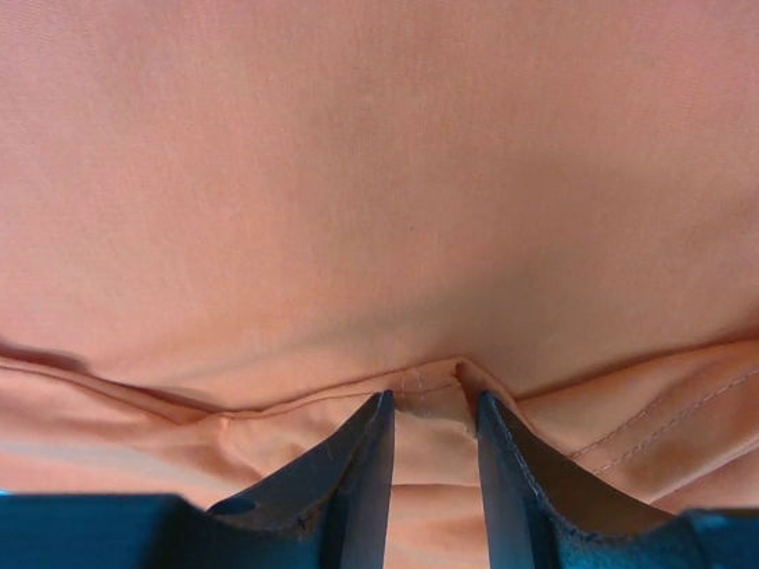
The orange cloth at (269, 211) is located 0.066 m from the end effector's fingertips.
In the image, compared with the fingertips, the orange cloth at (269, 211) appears higher.
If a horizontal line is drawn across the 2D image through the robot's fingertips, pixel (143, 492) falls below it.
